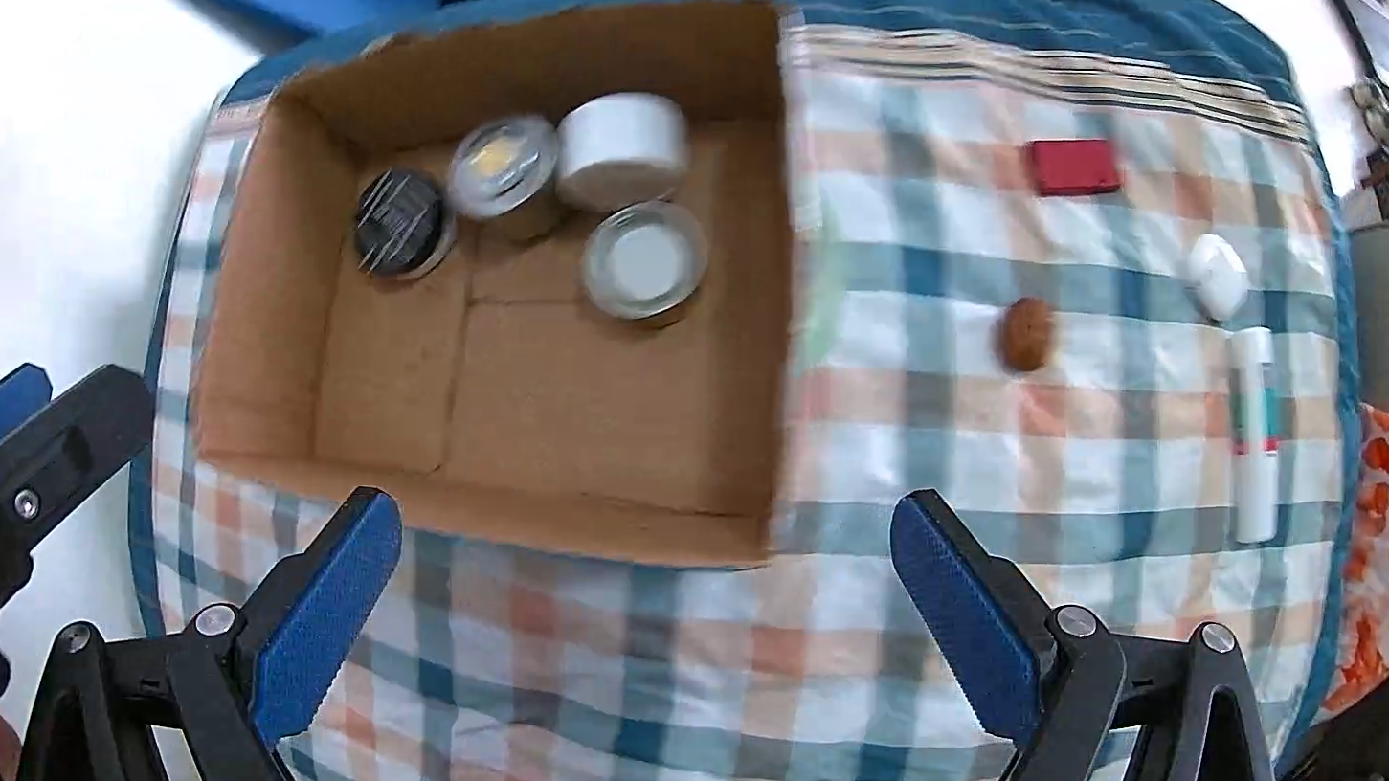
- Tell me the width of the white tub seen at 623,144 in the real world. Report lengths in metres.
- Approximately 0.074 m.
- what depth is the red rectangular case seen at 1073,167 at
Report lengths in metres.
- Maybe 0.296 m.
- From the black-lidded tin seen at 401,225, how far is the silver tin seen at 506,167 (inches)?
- I get 3.8 in.
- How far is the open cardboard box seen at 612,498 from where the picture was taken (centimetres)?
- Somewhere near 33.4 cm.
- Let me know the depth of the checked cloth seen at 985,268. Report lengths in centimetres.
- The depth is 30.8 cm.
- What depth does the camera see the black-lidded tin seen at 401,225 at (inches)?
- 14.7 in.
